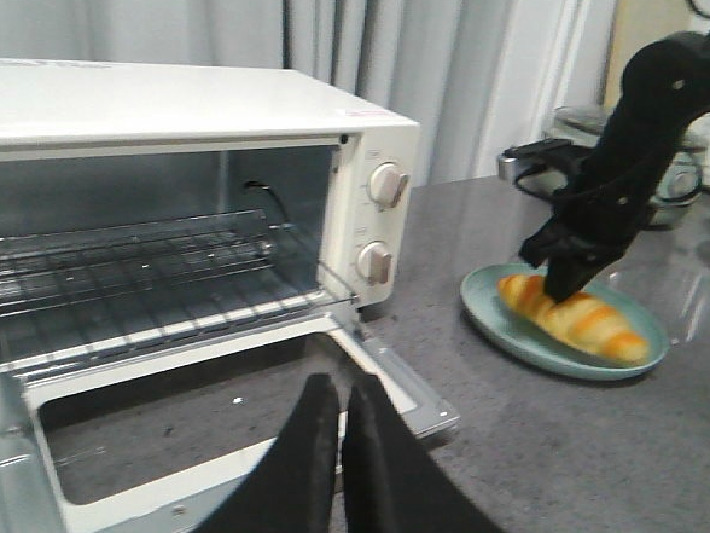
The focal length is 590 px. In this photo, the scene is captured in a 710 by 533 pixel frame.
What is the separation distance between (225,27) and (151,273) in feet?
1.03

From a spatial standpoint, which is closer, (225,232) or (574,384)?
(574,384)

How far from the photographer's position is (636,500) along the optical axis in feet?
1.42

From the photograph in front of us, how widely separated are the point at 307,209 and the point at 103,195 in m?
0.21

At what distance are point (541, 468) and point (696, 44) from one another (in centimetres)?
31.9

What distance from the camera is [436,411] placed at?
436mm

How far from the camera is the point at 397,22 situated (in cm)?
81.4

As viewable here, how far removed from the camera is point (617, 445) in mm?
484

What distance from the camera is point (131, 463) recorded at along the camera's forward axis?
1.285 ft

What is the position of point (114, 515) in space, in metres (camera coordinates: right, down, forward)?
(-0.127, 0.130, 0.318)

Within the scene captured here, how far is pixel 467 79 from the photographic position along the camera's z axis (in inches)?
37.54

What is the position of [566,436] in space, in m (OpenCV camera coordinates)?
(0.168, 0.135, 0.484)

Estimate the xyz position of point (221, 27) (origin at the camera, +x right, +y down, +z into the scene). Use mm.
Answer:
(-152, -273, 673)

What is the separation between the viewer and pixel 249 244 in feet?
2.06

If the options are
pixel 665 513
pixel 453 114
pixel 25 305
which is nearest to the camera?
pixel 665 513

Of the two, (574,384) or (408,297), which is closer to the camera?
(574,384)

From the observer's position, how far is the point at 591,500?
1.403 feet

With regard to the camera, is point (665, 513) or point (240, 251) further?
point (240, 251)

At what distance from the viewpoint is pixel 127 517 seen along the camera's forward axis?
31.8cm

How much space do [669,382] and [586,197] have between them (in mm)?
206

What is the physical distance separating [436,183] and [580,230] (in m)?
0.51

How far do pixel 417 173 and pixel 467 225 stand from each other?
6.64 inches

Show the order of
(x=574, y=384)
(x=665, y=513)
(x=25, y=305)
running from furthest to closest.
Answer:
1. (x=574, y=384)
2. (x=25, y=305)
3. (x=665, y=513)
